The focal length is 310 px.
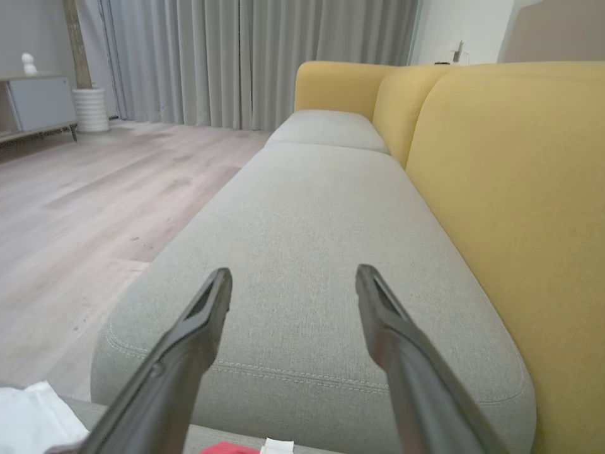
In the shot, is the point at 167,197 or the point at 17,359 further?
the point at 167,197

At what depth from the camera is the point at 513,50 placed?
1.219 m

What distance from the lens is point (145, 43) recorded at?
304.5cm

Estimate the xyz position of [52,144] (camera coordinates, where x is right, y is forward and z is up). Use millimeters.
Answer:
(-1896, 2299, 633)

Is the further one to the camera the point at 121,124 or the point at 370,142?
the point at 121,124

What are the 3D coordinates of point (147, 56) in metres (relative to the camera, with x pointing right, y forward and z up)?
(-1.525, 3.095, 1.672)

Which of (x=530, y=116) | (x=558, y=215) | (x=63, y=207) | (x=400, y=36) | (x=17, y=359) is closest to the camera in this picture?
(x=558, y=215)

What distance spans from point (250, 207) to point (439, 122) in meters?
0.667

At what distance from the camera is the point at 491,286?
0.529m

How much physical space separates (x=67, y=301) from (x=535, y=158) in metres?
1.140

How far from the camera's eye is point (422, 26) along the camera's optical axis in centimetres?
258.1

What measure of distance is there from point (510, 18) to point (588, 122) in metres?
1.142

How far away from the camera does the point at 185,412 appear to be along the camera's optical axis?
2.64 inches

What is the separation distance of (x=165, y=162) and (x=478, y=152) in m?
1.944

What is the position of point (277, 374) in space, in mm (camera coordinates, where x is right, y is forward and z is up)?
(-28, 336, -165)

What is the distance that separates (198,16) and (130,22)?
67.4 cm

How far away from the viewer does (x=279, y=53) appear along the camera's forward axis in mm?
3034

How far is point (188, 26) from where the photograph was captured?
9.773 ft

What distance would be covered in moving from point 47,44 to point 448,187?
3181 millimetres

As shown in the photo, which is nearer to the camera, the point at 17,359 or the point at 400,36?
the point at 17,359

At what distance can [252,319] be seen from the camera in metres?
0.374

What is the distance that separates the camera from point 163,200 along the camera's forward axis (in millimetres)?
1538

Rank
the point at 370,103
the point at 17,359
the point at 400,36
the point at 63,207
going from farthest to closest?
the point at 400,36, the point at 370,103, the point at 63,207, the point at 17,359
